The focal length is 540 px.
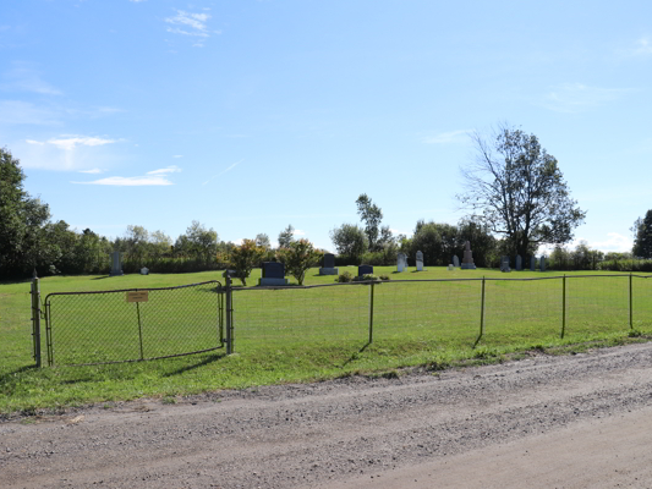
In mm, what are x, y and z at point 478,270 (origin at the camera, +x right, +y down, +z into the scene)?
(11780, 2034, 41642)

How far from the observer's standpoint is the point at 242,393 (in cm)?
752

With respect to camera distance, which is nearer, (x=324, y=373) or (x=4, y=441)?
(x=4, y=441)

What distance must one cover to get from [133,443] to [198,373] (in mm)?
3425

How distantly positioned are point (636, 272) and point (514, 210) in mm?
14073

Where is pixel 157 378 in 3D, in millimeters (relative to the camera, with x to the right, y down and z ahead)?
(-2670, 2119, 8428)

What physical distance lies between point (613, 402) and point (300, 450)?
4142 millimetres

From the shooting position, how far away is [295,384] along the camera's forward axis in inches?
319

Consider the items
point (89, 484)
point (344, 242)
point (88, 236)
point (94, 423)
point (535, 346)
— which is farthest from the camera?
point (344, 242)

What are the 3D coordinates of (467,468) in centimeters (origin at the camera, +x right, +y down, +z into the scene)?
(122, 193, 464)

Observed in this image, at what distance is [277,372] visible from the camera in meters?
9.08

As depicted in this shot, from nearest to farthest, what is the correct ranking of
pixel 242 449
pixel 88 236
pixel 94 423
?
pixel 242 449
pixel 94 423
pixel 88 236

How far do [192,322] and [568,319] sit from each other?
33.5 feet

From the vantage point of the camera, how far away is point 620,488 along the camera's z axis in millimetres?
4294

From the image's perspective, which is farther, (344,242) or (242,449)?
(344,242)

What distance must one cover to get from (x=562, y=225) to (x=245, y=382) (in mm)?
51931

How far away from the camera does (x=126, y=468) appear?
467cm

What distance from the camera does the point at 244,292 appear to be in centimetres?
2248

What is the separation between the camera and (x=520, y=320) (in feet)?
47.9

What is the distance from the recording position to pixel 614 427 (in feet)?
18.9

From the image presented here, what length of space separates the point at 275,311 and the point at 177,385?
27.1 feet

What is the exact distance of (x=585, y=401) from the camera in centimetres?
681

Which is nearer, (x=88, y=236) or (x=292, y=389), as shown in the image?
(x=292, y=389)
